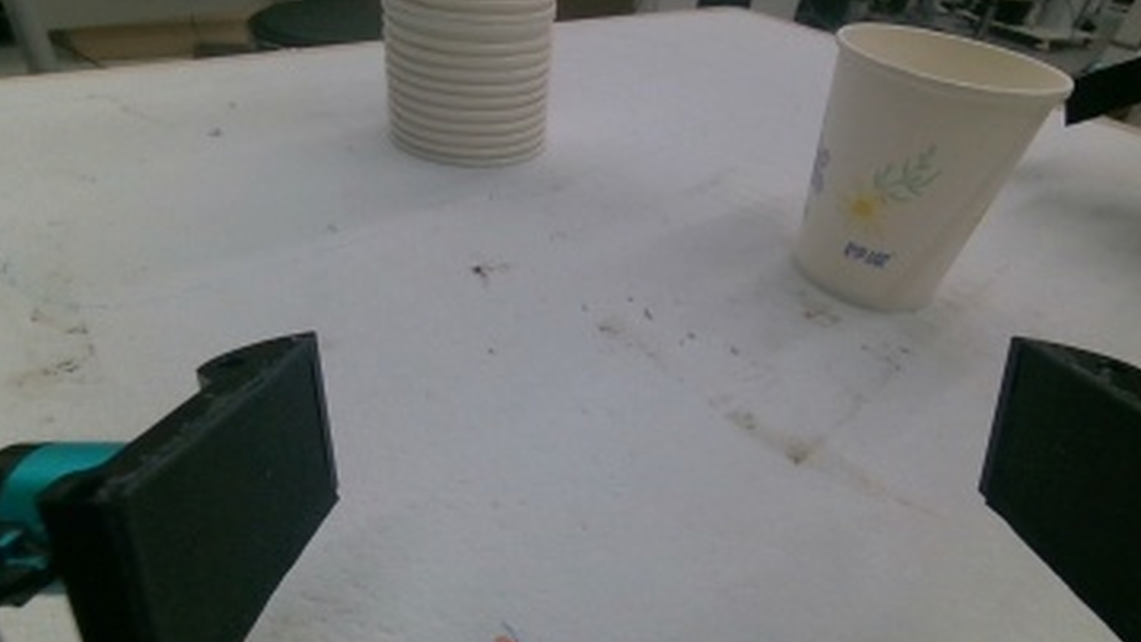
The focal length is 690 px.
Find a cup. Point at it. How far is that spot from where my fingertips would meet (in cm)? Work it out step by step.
Where the fingertips would meet: at (657, 391), depth ≈ 11.2 cm
Cup: at (942, 103), depth ≈ 19.7 cm
Ahead = object depth − fingertip depth = 19.7 − 11.2 = 8.5 cm
Right of the fingertips ≈ 9.0 cm
Down from the fingertips ≈ -7.8 cm
Straight-line distance = √(ahead² + right² + down²) = √(8.5² + 9.0² + (-7.8)²) = 14.6 cm
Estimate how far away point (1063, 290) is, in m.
0.28
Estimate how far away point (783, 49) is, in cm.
57.0
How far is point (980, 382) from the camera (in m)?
0.22
